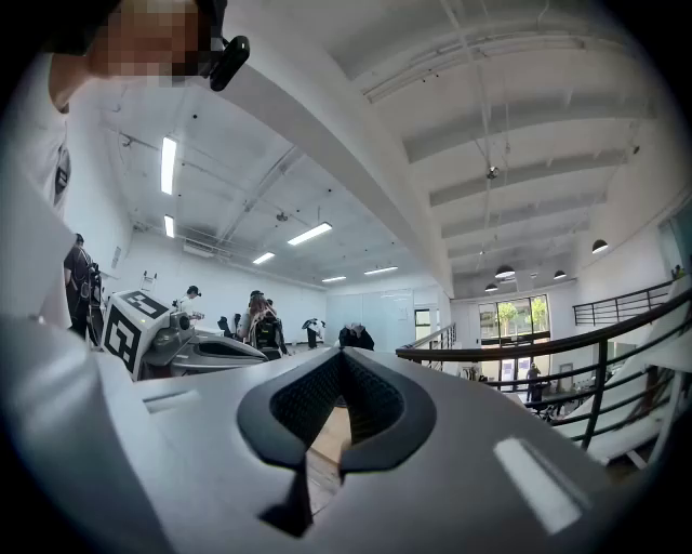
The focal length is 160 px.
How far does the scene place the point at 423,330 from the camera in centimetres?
531.5

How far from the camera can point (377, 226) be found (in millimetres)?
4306

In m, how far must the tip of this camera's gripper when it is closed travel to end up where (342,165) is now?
1.112

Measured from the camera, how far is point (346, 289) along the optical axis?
6763 millimetres

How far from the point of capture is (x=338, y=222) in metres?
4.158

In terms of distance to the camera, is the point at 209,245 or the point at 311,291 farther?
the point at 311,291

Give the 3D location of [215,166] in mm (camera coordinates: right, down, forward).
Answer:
(-2267, -1856, 2070)

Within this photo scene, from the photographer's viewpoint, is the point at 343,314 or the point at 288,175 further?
the point at 343,314

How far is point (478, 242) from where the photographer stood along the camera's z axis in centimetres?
445.6

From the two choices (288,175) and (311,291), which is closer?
(288,175)

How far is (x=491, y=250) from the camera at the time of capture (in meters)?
4.334

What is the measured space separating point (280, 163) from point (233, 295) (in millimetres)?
4848

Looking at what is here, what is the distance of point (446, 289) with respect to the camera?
4.871 m

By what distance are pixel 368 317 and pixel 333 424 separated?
18.631 feet

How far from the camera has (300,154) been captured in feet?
6.573

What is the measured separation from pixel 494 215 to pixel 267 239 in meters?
6.694

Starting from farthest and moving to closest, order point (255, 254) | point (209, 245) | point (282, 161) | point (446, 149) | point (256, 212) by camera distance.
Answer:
point (255, 254) → point (209, 245) → point (256, 212) → point (282, 161) → point (446, 149)

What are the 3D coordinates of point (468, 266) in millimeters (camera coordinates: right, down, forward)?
(4993, -274, 5811)

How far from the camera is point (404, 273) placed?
19.491ft

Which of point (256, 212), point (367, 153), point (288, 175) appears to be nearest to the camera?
point (367, 153)

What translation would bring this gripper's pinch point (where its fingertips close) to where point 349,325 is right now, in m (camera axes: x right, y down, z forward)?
(0.052, 0.761, 2.398)

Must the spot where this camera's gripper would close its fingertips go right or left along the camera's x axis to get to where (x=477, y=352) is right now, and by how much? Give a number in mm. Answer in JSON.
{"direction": "right", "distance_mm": 869}

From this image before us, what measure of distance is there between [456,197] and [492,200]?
1.037 meters

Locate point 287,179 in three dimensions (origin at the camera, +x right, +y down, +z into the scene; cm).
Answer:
(-111.5, -176.0, 271.0)

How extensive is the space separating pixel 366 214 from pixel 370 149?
2.756 m

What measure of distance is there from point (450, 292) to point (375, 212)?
5.648m

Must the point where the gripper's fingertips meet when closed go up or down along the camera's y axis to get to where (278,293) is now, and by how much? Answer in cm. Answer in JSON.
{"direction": "down", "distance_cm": 75.9}
